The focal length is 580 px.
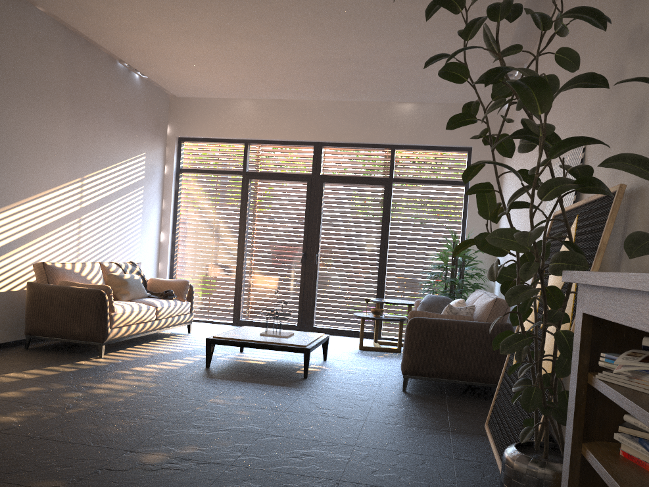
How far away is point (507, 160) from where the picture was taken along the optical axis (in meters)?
7.84

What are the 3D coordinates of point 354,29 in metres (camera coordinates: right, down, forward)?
(0.30, -2.10, 5.88)

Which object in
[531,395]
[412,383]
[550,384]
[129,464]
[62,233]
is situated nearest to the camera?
[531,395]

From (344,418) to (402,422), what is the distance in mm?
423

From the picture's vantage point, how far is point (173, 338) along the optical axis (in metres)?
7.34

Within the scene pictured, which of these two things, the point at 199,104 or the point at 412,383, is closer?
the point at 412,383

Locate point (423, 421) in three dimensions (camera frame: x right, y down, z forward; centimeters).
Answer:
(73, 132, 425)

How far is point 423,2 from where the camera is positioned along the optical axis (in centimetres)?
516

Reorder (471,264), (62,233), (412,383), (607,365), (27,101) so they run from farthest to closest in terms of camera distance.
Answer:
(471,264) → (62,233) → (27,101) → (412,383) → (607,365)

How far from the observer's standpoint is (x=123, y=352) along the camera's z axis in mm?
6154

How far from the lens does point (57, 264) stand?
20.3 ft

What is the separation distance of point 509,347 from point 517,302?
0.90ft

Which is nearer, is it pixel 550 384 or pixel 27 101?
pixel 550 384

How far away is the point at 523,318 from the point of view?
9.49ft

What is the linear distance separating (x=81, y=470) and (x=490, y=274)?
221 centimetres

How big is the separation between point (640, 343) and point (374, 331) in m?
6.34

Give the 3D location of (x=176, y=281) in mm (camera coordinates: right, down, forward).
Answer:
(-1984, 508, 7782)

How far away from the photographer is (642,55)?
2835 mm

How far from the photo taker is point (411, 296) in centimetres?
870

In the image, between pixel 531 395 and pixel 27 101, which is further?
pixel 27 101

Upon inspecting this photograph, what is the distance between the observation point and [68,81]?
22.2 ft

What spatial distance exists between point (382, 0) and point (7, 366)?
460cm

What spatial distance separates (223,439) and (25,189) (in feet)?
13.3
